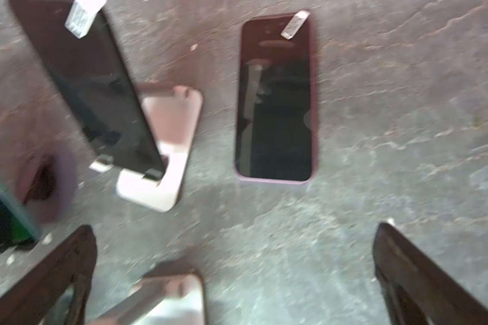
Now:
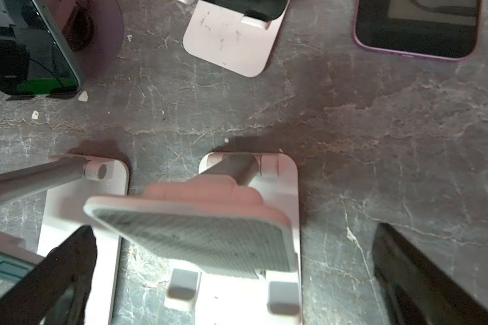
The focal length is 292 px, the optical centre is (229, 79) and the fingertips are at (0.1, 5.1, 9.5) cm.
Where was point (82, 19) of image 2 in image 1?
[46, 174]
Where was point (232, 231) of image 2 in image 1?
out of view
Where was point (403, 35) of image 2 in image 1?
[267, 166]
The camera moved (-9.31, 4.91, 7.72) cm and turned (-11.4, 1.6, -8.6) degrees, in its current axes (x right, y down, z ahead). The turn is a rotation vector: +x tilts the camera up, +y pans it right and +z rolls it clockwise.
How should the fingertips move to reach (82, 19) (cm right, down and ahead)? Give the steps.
Same point in image 1: (46, 174)
Lens distortion: small, but non-square pixels can throw off triangulation
Depth by eye ≈ 24.7 cm
Right of the camera ≈ -12.4 cm
Down from the camera ≈ -4.7 cm
From the fingertips = (right, down, depth) - fingertips = (-12.4, -4.7, 24.7) - (0.1, 5.1, 9.5) = (-12.5, -9.8, 15.2) cm
Between the fingers? no
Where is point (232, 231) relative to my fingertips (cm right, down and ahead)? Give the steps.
Same point in image 1: out of view, so can't triangulate
Depth by eye ≈ 9.1 cm
Right of the camera ≈ 0.1 cm
Down from the camera ≈ 4.5 cm
From the fingertips = (right, down, depth) - fingertips = (0.1, 4.5, 9.1) - (0.1, 5.1, 9.5) = (0.0, -0.6, -0.4) cm
Between the fingers? yes
